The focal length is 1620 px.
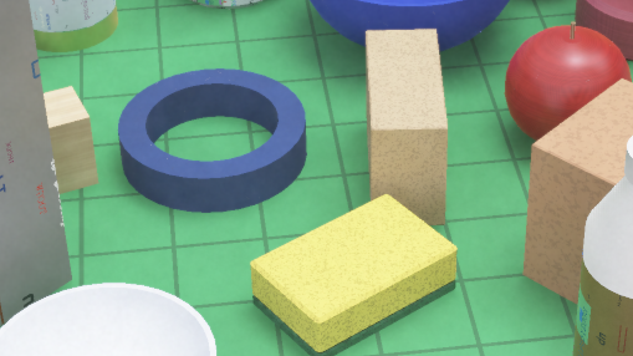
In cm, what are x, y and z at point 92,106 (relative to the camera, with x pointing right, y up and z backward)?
(-13.6, 4.3, -98.7)

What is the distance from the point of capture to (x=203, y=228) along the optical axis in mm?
892

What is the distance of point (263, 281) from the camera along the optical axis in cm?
82.0

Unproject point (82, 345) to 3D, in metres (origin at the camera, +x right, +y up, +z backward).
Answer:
(-0.116, -0.083, -0.810)

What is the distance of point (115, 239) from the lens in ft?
2.908

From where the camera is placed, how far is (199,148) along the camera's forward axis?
95.0cm

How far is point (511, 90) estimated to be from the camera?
0.919 meters

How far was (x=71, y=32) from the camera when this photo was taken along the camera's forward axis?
1027 millimetres

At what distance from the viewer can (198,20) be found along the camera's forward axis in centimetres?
106.1

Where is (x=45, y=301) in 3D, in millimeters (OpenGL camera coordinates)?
(-134, -61, -805)

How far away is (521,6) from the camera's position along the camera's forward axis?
3.493 feet

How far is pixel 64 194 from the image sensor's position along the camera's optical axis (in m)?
0.919
